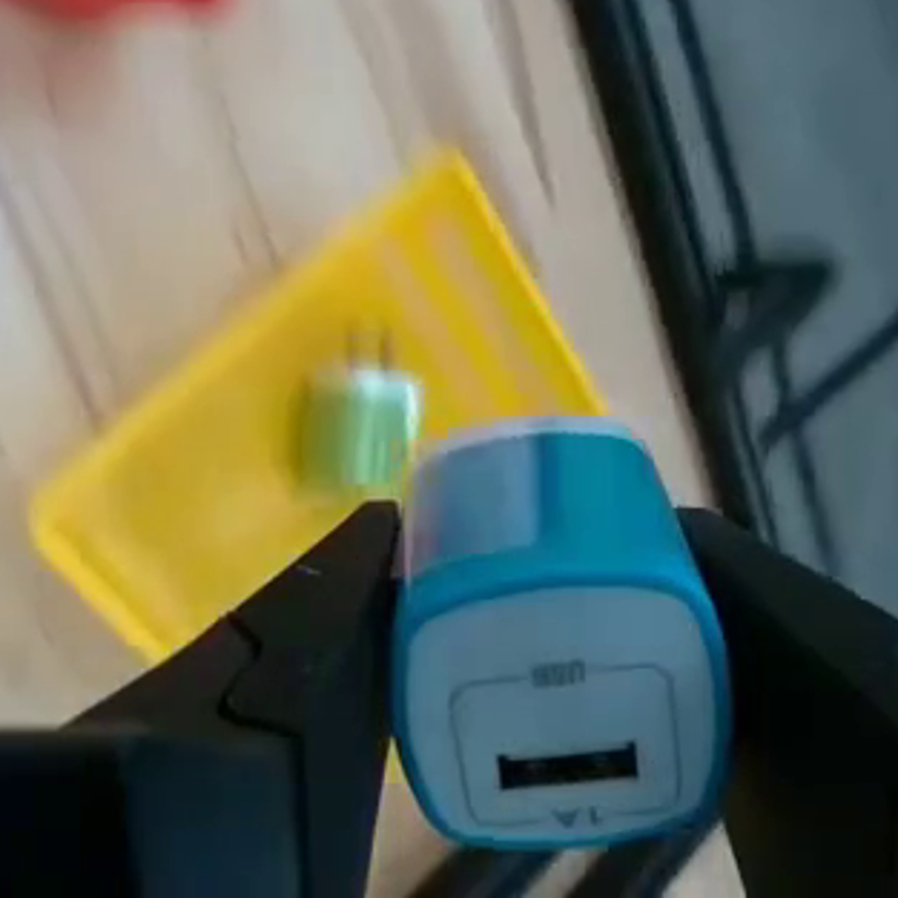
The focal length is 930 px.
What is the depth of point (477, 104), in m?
0.348
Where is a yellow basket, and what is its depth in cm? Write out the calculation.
Position in the image: (176, 514)
Edge pixels: (43, 554), (530, 279)
Span in pixels = √((530 - 43)² + (554 - 279)²) = 559 px
Real span ≈ 15.5 cm
Depth = focal length · real span / span in pixels = 930 · 15.5 / 559 = 25.8 cm
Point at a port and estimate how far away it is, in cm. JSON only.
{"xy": [583, 767], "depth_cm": 8.1}
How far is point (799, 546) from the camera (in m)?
2.048
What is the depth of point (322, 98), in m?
0.304
